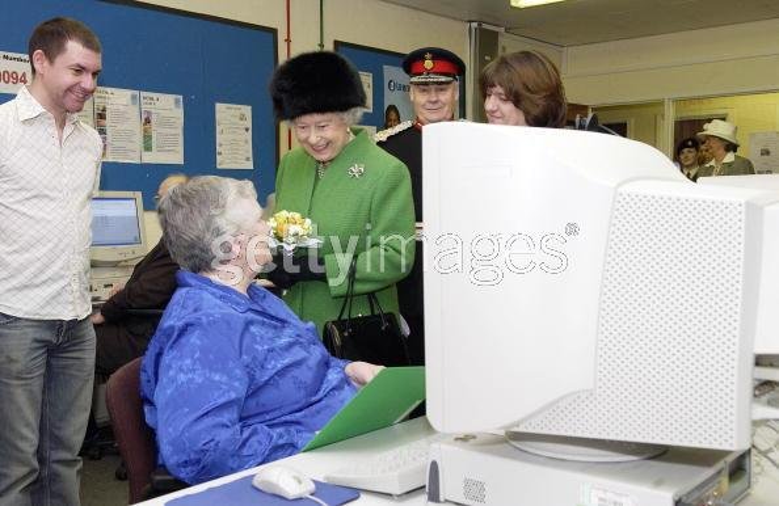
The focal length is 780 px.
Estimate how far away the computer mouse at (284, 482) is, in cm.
115.0
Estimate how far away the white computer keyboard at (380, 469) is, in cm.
118.3
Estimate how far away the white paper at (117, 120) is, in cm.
405.1
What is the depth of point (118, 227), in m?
3.895
